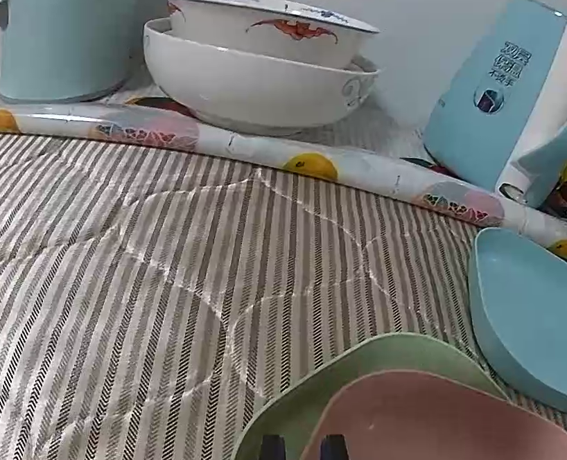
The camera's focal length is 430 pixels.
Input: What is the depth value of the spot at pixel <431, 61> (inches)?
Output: 18
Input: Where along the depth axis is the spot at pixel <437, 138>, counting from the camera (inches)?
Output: 15
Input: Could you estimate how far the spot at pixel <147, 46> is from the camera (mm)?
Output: 287
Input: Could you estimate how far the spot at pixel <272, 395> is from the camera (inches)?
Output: 7
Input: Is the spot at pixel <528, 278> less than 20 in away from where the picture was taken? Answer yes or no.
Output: Yes.
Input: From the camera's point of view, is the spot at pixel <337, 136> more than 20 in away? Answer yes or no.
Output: No.
